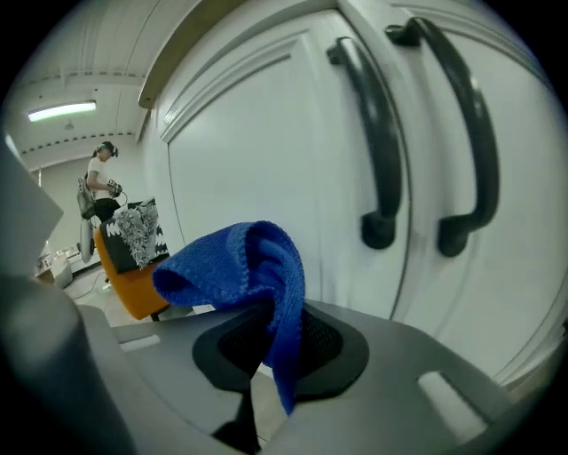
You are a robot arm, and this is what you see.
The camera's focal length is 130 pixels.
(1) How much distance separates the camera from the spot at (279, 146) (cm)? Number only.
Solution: 7.2
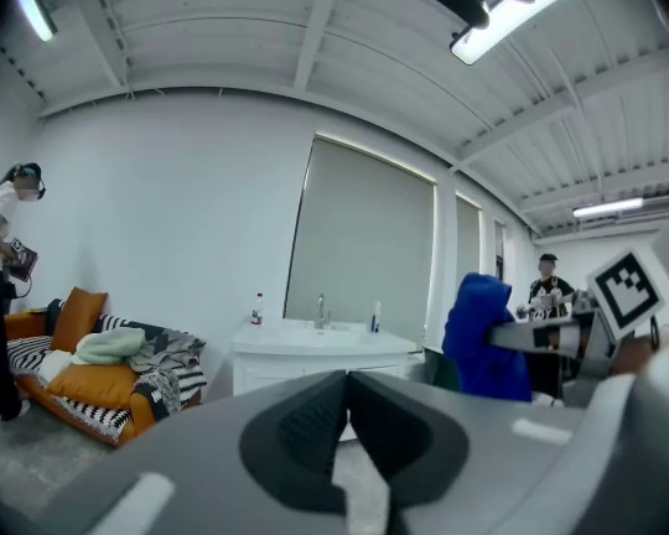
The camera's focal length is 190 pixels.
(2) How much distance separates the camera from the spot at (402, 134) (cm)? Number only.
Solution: 159.6
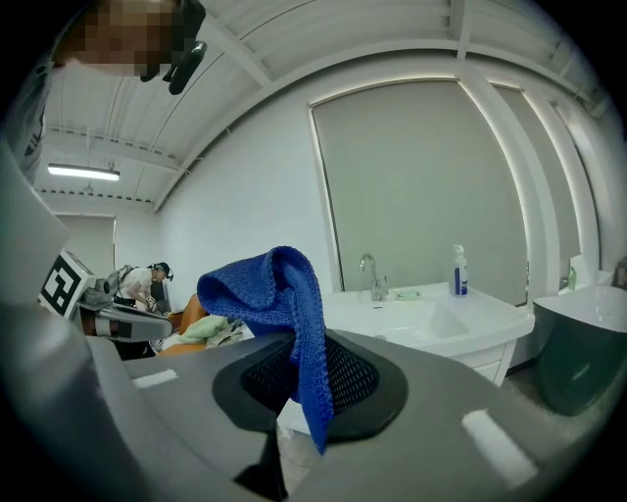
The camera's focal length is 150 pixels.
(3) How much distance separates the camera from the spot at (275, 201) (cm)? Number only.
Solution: 109.3
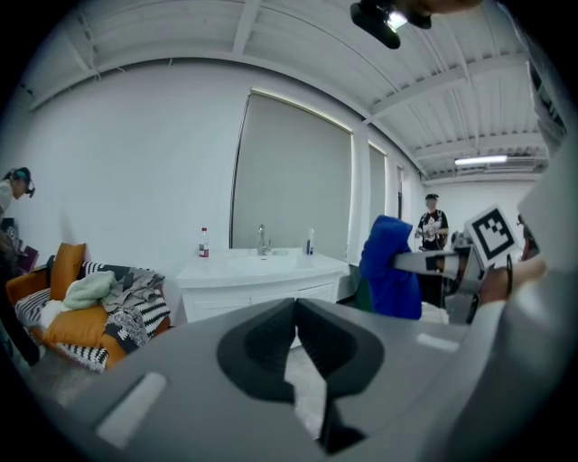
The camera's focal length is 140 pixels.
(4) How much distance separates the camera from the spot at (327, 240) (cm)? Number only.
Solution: 167.4
